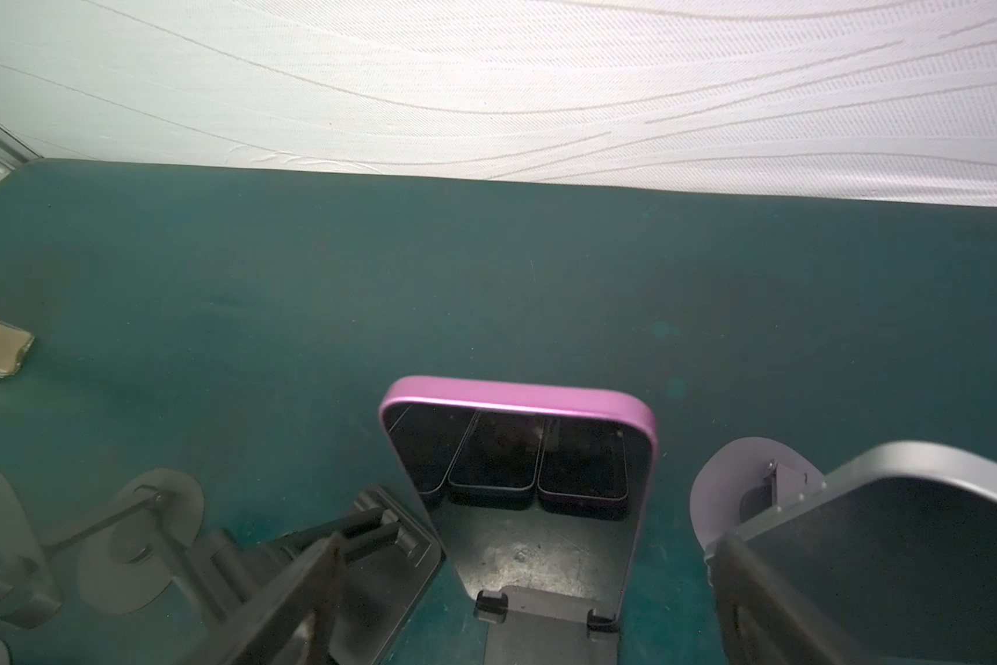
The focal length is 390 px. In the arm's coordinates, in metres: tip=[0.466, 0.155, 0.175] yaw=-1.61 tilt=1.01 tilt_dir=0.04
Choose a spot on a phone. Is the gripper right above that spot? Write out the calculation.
Phone: at (493, 472)
Spot straight below the gripper: (546, 569)
Gap right in the picture ~ -0.009 m
Gap up in the picture ~ 0.021 m
Picture right, in the arm's axes = (cos(yaw), sin(yaw)) = (cos(-1.61), sin(-1.61)) = (-0.039, -0.999)
Picture up, in the arm's axes = (-sin(yaw), cos(yaw)) = (0.999, -0.039)
Move = gap right * picture right + gap up * picture up = -0.009 * (-0.039, -0.999) + 0.021 * (0.999, -0.039) = (0.021, 0.008) m
New position = tip + move = (0.466, 0.155) + (0.021, 0.008) = (0.487, 0.163) m
Length of the move = sqrt(0.021**2 + 0.008**2) = 0.022 m
Lined up (within 0.02 m)? 0.022 >= 0.02, so no
